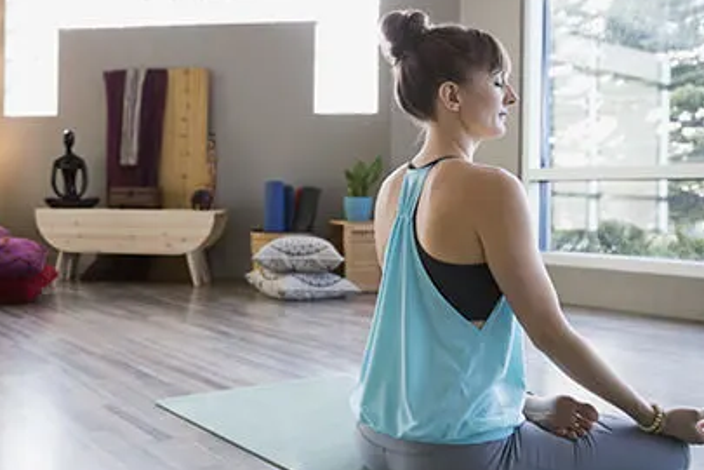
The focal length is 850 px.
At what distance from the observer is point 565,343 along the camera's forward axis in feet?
4.81

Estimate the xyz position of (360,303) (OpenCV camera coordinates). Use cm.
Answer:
(5, 38, 471)

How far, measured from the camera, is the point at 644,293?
443 centimetres

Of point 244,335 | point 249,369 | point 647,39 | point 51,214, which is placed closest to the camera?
point 249,369

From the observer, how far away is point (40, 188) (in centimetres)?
610

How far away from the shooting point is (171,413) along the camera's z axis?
2298 mm

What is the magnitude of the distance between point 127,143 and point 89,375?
3.38 m

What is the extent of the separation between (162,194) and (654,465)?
4.72m

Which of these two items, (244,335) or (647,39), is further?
(647,39)

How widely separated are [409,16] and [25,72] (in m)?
5.32

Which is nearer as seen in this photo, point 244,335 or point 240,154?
point 244,335

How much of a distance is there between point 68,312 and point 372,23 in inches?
113

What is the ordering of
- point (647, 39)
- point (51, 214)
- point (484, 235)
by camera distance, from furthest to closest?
point (51, 214), point (647, 39), point (484, 235)

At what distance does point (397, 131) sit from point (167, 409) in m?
3.53

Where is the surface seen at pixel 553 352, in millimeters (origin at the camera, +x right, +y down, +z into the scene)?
(345, 200, 1476)

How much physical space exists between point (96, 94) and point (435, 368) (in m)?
5.09

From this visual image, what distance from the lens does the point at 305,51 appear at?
5.81m

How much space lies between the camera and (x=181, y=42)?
234 inches

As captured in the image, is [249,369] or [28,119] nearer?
[249,369]

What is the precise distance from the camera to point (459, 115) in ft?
5.24

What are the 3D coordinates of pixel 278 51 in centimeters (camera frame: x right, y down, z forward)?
(-51, -127, 584)

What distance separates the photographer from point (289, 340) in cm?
349

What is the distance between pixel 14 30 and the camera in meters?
6.16
